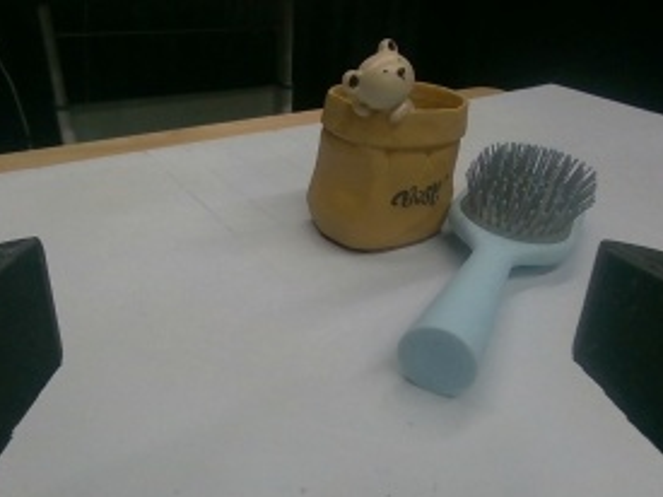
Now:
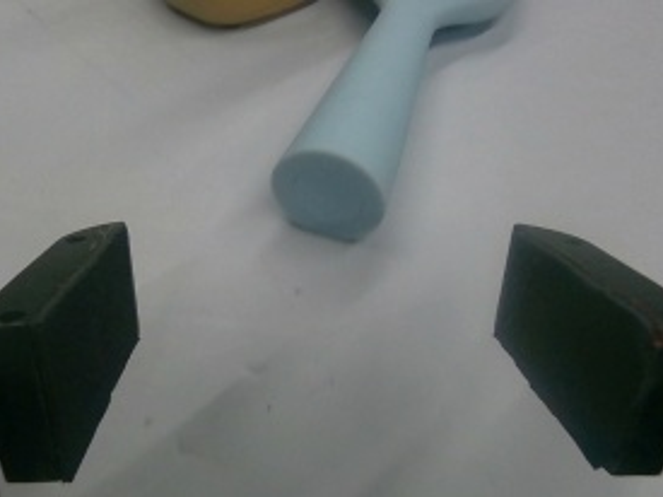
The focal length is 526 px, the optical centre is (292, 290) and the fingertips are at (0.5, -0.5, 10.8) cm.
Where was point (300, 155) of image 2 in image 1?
[420, 329]
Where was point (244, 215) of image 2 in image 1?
[371, 371]
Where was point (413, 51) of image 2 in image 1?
[498, 277]
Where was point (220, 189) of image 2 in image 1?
[355, 352]
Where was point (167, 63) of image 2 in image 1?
[319, 269]
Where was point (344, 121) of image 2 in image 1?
[451, 312]
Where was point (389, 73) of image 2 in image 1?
[480, 288]
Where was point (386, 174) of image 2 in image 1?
[479, 351]
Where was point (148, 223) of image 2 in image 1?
[303, 368]
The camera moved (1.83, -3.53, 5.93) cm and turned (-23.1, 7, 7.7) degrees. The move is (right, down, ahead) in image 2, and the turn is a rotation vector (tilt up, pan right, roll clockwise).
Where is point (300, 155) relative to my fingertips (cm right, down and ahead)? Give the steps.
In image 1: (420, 329)
Lens distortion: small
Corrected for the turn = (420, 329) rotated by (23.1, -7, -7.7) degrees = (348, 98)
Shift in y = 98 - 155 = -57 px
Pixels from centre = 98 - 290 = -192 px
Depth = (focal length * move down - pixels from centre * move ahead) / shift = (526 * (-3.53) - (-192) * 5.93) / (-57) = (-1856.78 - (-1138.56)) / (-57) = -718.22 / (-57) = 12.6 cm
Right of the camera = (x - centre x) * depth / focal length = (300 - 292) * 12.6 / 526 = 0.2 cm
Down from the camera = (y - centre y) * depth / focal length = (155 - 290) * 12.6 / 526 = -3.2 cm
From the fingertips = (right, down, depth) - fingertips = (0.2, -3.2, 12.6) - (0.5, -0.5, 10.8) = (-0.3, -2.7, 1.8) cm
Between the fingers? no
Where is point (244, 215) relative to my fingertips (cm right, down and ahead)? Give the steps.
In image 1: (371, 371)
Lens distortion: small
Corrected for the turn = (371, 371) rotated by (23.1, -7, -7.7) degrees = (302, 149)
Shift in y = 149 - 215 = -66 px
Pixels from centre = 149 - 290 = -141 px
Depth = (focal length * move down - pixels from centre * move ahead) / shift = (526 * (-3.53) - (-141) * 5.93) / (-66) = (-1856.78 - (-836.13)) / (-66) = -1020.65 / (-66) = 15.5 cm
Right of the camera = (x - centre x) * depth / focal length = (244 - 292) * 15.5 / 526 = -1.4 cm
Down from the camera = (y - centre y) * depth / focal length = (215 - 290) * 15.5 / 526 = -2.2 cm
From the fingertips = (right, down, depth) - fingertips = (-1.4, -2.2, 15.5) - (0.5, -0.5, 10.8) = (-1.9, -1.7, 4.7) cm
Between the fingers? no
